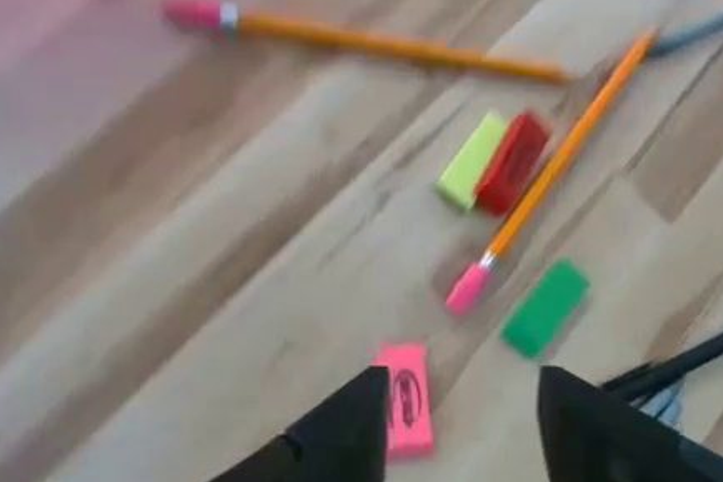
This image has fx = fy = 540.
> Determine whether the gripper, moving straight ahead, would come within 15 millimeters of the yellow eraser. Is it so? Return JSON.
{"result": false}
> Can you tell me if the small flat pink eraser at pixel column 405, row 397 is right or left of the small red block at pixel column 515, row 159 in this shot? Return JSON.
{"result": "left"}
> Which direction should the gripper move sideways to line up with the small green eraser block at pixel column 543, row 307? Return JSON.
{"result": "right"}
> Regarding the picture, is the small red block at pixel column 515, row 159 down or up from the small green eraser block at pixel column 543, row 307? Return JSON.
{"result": "up"}
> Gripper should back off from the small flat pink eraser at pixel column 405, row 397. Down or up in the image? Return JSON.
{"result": "up"}
